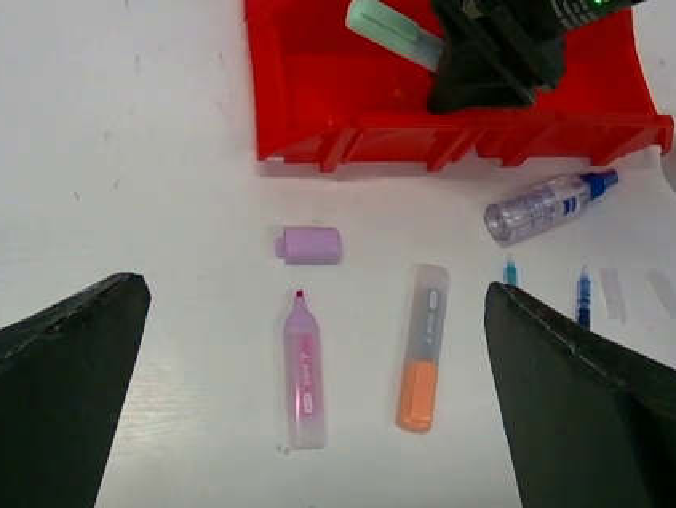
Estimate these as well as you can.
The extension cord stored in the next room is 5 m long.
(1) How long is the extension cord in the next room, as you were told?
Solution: 5 m
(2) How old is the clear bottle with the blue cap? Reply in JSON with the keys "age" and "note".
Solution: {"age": null, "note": "I can't tell the bottle's age from the photo."}
(3) What depth would a depth sensor at the camera report for the point at x=136, y=24?
Solution: Looks like 18.8 inches.
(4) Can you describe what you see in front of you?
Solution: Highlighters, a clear bottle and a few small items lie on a white surface near a red bin, where a black gripper is holding a green-capped marker.
(5) Please tell me whether the pink highlighter at pixel x=304, y=368 or the blue-capped glue tube at pixel x=550, y=205 is farther from the camera.
Solution: The blue-capped glue tube is further.
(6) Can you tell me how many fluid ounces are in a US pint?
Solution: There are 16 US fluid ounces in a US pint.
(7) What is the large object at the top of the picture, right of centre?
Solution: It is a red plastic bin.
